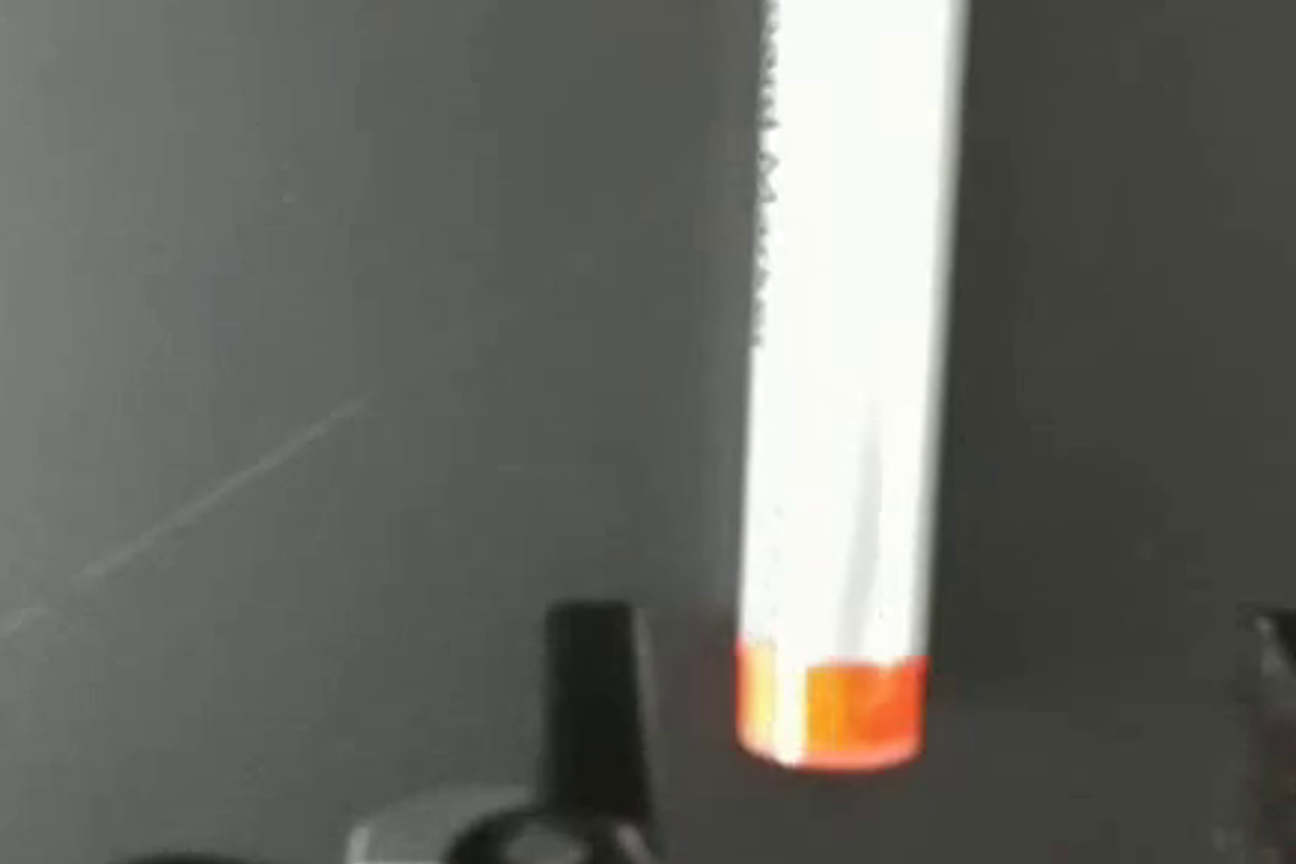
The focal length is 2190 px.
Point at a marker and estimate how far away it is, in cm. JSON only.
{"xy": [856, 275], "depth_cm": 19.2}
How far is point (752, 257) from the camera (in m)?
0.202
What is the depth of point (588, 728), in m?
0.144
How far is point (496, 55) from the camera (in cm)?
19.7
